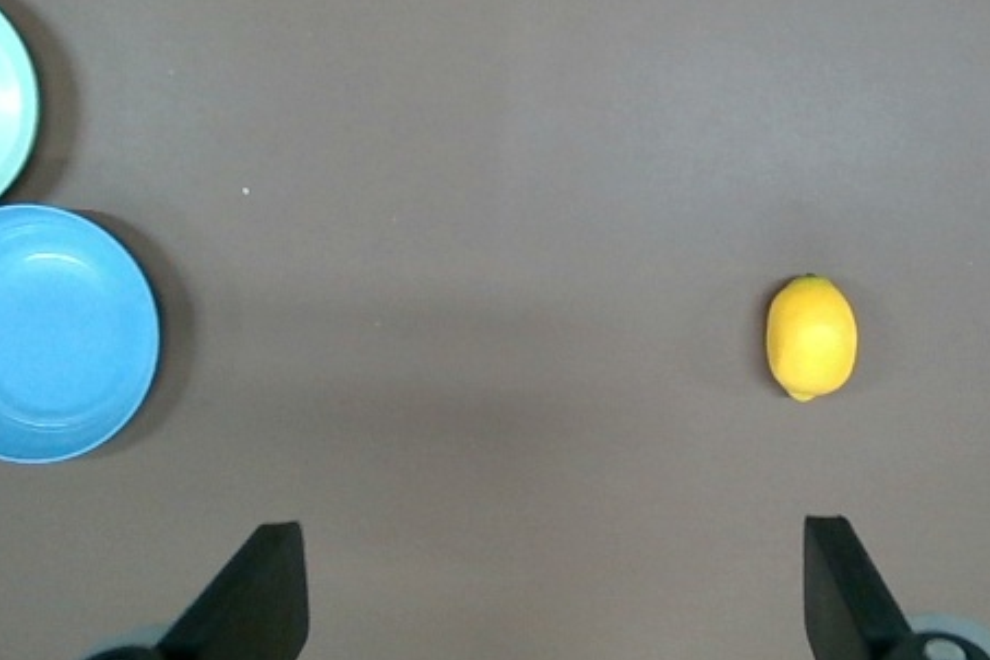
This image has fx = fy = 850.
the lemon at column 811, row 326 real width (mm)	63
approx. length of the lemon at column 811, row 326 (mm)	89
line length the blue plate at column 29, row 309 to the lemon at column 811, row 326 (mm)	594
